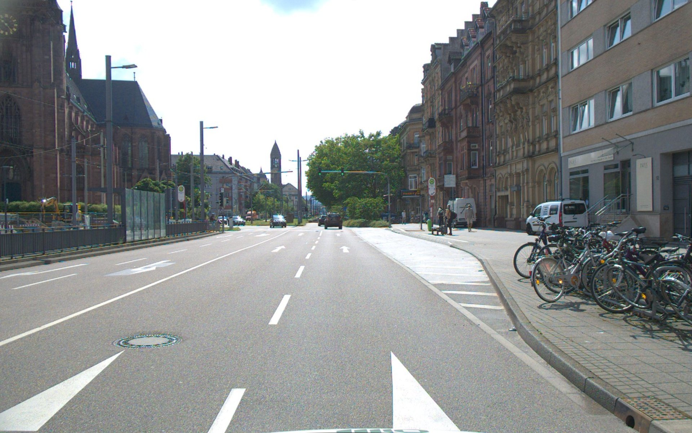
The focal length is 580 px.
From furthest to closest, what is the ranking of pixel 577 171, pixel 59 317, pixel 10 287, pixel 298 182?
1. pixel 298 182
2. pixel 577 171
3. pixel 10 287
4. pixel 59 317

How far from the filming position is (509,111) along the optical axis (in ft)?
140

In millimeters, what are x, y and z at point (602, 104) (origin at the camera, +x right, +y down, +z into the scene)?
(12793, -5248, 29676)

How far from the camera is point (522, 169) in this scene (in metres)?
40.9

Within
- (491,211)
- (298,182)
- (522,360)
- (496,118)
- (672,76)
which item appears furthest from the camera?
(298,182)

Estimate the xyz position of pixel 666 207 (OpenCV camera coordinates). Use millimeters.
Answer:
(13282, -232, 24581)

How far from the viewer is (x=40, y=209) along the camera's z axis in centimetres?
7938

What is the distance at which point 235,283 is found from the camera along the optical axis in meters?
12.6

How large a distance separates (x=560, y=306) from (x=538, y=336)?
1976 mm

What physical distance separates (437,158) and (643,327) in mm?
67168

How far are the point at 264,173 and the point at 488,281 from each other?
47.3m

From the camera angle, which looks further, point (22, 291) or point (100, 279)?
point (100, 279)

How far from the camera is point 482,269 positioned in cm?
1465

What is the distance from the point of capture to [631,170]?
2689 centimetres

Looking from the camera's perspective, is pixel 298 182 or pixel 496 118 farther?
pixel 298 182

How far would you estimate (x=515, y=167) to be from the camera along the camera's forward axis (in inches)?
1674

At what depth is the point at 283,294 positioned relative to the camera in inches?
439

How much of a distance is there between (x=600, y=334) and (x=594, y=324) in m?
0.51

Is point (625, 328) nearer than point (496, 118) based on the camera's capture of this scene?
Yes

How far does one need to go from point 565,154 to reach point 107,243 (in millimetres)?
25549

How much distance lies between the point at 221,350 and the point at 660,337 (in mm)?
5035

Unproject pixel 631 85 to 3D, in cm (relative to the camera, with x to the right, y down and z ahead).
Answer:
(1278, -554, 2654)

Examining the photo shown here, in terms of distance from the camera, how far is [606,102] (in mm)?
29397
